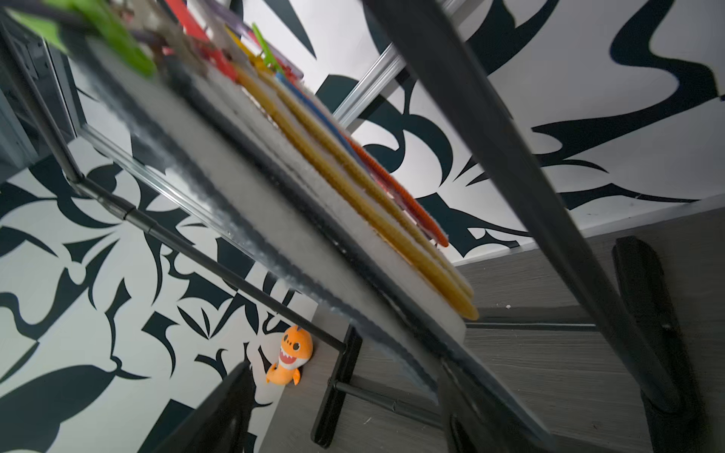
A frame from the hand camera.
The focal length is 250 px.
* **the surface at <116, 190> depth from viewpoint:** 30.9 inches
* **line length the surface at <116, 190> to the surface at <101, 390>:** 20.5 inches
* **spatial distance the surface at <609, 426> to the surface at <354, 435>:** 16.8 inches
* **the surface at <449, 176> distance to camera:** 18.5 inches
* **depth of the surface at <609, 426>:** 11.2 inches
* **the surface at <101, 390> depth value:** 25.6 inches
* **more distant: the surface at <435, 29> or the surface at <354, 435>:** the surface at <354, 435>
